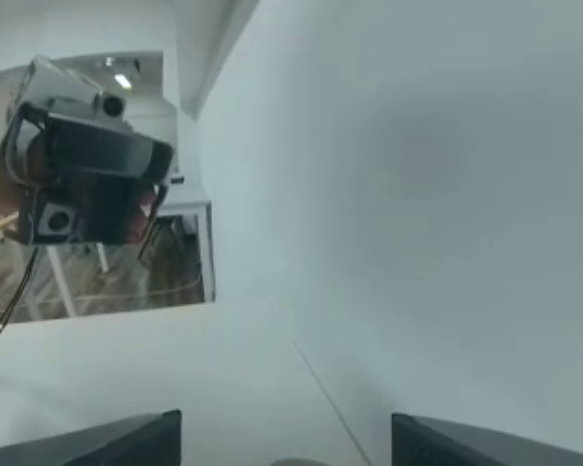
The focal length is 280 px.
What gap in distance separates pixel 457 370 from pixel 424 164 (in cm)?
14.7

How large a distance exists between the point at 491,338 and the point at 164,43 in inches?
153.91

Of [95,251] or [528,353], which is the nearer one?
[528,353]

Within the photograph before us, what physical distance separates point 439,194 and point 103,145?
22.5cm

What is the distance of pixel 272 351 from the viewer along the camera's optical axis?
38.5cm

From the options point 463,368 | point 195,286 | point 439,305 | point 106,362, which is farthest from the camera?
point 195,286

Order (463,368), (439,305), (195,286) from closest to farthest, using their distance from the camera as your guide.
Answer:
1. (463,368)
2. (439,305)
3. (195,286)

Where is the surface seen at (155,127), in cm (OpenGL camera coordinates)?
(-452.1, 370.1, -885.6)

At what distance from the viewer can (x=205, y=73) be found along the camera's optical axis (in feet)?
5.523

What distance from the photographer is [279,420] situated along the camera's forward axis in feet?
0.898

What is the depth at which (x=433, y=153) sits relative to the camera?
184 mm

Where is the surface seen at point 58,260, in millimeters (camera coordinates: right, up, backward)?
(-1554, -126, -1537)

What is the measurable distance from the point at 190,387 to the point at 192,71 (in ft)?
6.073

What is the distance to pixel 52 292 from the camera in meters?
2.023

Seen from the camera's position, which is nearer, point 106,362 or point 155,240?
point 106,362

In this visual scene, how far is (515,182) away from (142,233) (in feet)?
0.850

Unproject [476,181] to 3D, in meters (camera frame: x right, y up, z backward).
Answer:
(0.110, 0.034, -0.154)

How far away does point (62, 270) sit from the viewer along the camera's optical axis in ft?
5.222

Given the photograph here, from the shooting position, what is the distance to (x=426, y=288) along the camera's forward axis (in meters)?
0.196

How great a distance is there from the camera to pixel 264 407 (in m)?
0.291

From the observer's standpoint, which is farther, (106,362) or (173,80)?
(173,80)

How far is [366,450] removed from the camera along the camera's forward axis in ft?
0.794

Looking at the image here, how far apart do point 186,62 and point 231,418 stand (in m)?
1.732
